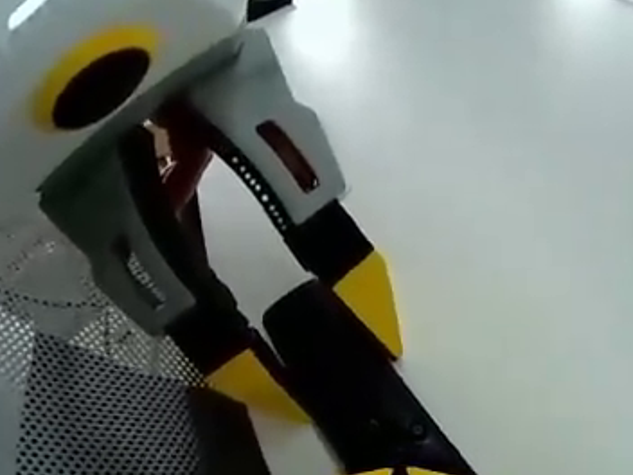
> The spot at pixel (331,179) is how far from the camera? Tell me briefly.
0.122 m, roughly.
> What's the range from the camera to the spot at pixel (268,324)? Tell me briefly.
About 0.172 m from the camera.
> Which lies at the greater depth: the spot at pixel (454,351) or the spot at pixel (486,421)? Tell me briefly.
The farther one is the spot at pixel (454,351).
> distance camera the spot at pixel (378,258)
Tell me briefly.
About 0.135 m from the camera.
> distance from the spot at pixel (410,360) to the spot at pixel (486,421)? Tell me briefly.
That's roughly 0.042 m.
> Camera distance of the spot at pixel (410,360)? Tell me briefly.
0.152 m or so.
